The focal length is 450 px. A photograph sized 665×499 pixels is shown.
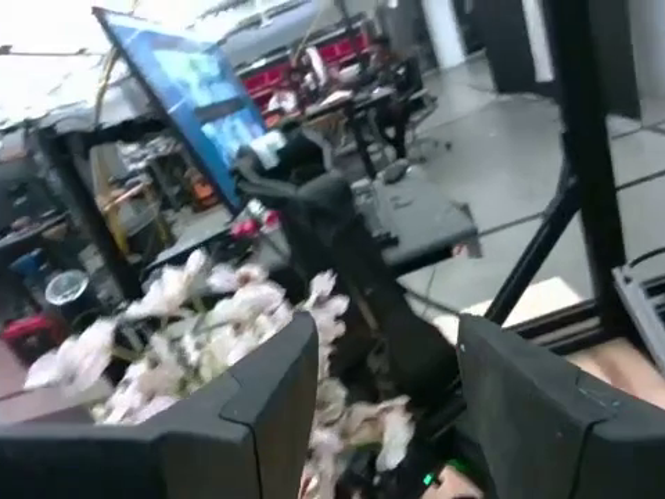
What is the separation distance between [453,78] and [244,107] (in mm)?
5077

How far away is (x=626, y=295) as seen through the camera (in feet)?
1.718

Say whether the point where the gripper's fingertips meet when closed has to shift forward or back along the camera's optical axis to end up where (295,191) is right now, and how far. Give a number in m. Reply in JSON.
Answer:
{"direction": "forward", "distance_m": 0.287}

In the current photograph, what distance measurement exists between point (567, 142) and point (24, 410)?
352.7cm

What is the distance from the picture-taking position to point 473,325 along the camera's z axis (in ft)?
0.318

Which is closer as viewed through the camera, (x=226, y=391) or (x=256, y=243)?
(x=226, y=391)

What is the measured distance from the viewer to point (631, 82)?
127.57 inches

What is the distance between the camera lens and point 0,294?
397.9cm

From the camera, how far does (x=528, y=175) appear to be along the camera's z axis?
326.9 centimetres

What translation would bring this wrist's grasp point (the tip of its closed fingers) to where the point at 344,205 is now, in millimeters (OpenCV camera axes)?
(-3, -59, 288)

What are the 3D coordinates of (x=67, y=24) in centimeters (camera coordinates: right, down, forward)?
(-229.6, -195.1, 395.2)

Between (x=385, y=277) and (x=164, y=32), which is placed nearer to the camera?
(x=385, y=277)

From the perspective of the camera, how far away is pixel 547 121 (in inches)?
165.03

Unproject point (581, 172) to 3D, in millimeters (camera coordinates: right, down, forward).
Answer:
(278, -86, 490)

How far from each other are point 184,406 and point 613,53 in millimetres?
4070

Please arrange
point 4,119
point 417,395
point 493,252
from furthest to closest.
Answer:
point 4,119 > point 493,252 > point 417,395

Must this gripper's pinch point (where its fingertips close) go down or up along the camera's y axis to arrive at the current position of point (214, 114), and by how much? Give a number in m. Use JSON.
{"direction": "up", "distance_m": 0.316}

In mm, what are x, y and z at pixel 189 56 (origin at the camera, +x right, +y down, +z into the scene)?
(-326, -440, 1032)

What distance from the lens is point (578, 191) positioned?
499 millimetres

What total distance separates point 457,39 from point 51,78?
4.450 metres

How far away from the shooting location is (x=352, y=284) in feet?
1.285

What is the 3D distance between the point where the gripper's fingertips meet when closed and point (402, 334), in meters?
0.296

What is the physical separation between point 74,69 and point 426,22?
3911 mm

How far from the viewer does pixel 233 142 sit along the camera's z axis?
103.0 centimetres

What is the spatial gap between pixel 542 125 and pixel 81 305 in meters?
4.150

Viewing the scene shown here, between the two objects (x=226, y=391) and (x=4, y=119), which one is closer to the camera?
(x=226, y=391)

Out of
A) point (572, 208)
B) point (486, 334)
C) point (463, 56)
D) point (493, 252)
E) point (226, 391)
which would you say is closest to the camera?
point (226, 391)
